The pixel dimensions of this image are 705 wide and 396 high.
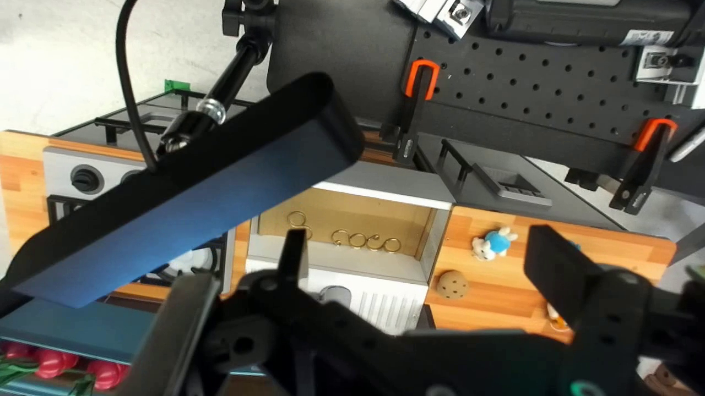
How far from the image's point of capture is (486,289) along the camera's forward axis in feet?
2.41

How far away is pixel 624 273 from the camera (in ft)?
0.39

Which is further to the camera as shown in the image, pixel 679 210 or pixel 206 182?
pixel 679 210

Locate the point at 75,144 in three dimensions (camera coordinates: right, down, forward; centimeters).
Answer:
(-43.9, -8.6, 64.0)

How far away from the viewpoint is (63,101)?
1199mm

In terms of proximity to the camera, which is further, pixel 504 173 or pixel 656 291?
pixel 504 173

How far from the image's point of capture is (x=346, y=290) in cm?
73.3

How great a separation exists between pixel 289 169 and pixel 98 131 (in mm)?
687

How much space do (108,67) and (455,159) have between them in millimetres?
1007

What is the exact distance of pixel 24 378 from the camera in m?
0.57

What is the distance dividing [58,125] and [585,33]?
1400 millimetres

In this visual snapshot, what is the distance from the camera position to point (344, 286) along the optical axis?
731mm

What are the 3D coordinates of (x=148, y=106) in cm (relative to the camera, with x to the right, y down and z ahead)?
(-44.9, -20.4, 88.9)

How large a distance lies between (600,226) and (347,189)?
45.0 centimetres

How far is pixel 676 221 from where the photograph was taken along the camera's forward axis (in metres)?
1.36

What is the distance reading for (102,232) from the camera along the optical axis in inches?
7.06

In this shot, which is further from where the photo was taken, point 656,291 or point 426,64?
point 426,64
